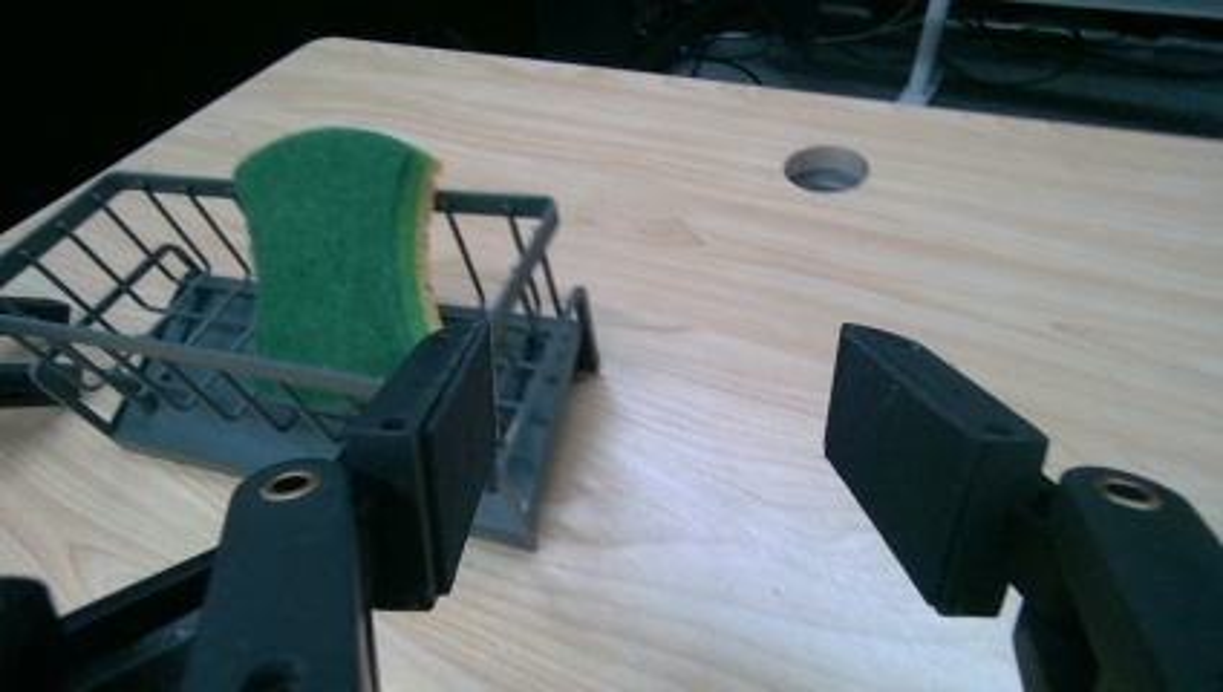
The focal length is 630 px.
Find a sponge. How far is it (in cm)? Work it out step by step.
Position in the image: (333, 185)
Endpoints: (256, 254), (426, 250)
Size in the image = √((426 − 256)² + (254 − 250)²) = 170 px
Actual size ≈ 6.5 cm
Depth = focal length × actual size ÷ size in the image = 630 × 6.5 ÷ 170 = 24.1 cm
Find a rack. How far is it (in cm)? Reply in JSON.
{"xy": [128, 281], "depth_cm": 30.3}
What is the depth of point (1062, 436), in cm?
24.9
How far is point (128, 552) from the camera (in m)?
0.273
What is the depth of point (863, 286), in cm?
31.6
